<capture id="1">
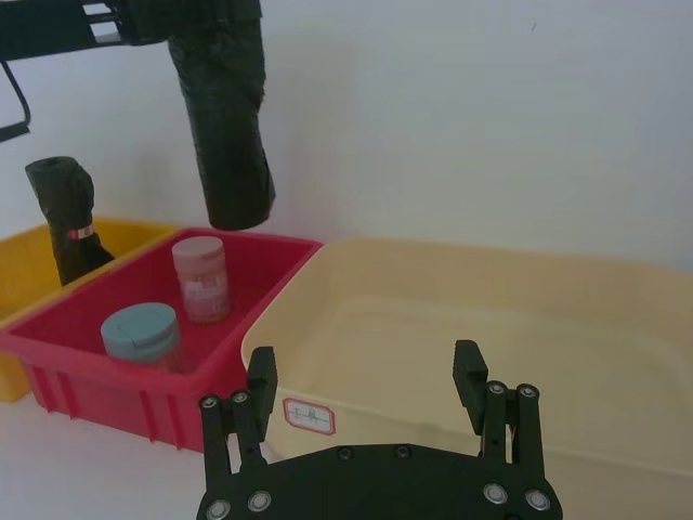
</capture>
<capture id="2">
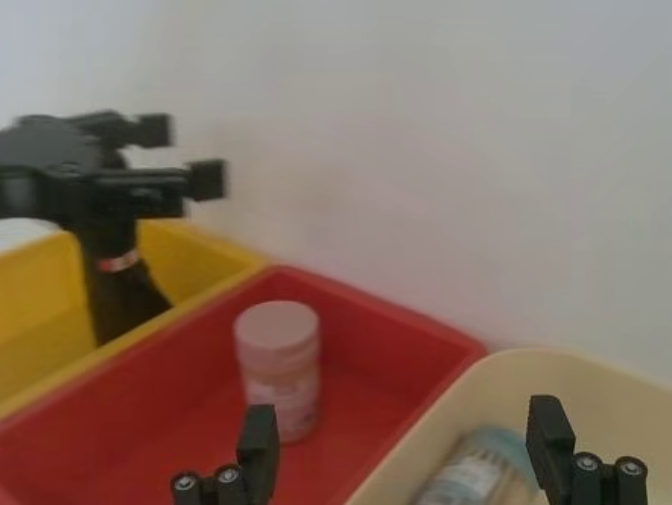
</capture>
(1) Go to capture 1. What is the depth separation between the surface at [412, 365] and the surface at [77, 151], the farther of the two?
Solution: 5.2in
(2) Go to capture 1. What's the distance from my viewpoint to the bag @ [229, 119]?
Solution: 10.8in
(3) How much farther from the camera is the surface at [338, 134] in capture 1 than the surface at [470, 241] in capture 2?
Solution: 2.8in
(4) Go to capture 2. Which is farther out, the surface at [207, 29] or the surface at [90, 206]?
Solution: the surface at [207, 29]
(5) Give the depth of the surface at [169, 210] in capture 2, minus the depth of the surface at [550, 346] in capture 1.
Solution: -5.3in
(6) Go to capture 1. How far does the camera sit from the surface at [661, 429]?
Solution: 12.8in
